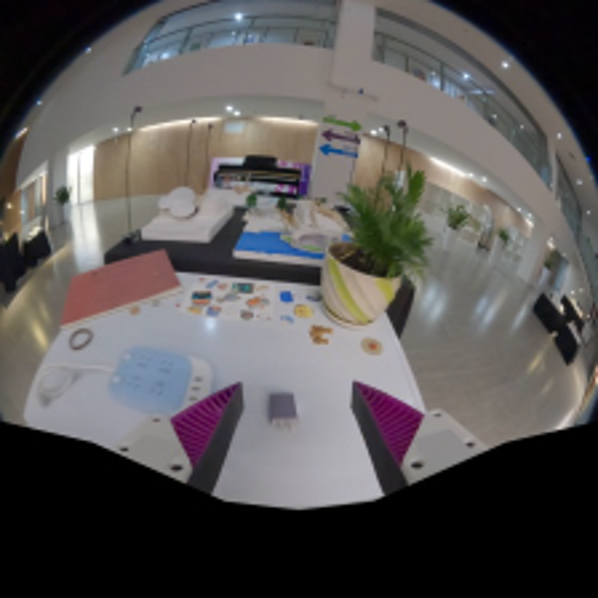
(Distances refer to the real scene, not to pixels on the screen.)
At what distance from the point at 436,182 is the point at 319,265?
6.099m

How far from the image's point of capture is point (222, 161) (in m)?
4.532

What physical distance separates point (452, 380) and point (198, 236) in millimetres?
1955

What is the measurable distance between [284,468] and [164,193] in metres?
6.590

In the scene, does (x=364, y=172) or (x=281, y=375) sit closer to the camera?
(x=281, y=375)

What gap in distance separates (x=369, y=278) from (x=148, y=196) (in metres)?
6.861

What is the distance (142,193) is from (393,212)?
6857mm

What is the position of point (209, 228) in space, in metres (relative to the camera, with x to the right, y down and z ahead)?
(-0.364, -0.283, 0.870)

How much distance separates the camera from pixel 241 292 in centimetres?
57.7

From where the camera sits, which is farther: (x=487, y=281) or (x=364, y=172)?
(x=364, y=172)

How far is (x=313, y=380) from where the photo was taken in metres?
0.394

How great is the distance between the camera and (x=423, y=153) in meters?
4.267

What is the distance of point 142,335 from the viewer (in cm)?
39.9

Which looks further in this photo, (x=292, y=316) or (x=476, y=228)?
(x=476, y=228)

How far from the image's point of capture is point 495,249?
452.2cm

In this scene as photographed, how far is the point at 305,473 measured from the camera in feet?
0.820

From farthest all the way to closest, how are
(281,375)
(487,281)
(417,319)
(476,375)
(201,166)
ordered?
(201,166), (487,281), (417,319), (476,375), (281,375)

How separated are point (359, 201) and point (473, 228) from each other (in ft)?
23.600

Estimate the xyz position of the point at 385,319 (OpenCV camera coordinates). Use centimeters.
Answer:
(22.4, 5.4, 57.7)

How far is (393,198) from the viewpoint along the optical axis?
0.418 m

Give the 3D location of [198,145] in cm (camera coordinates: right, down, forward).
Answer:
(-244.6, -371.3, 437.1)

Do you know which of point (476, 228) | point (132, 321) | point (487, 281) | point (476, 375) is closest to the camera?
point (132, 321)

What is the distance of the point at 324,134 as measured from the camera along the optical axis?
2789 mm
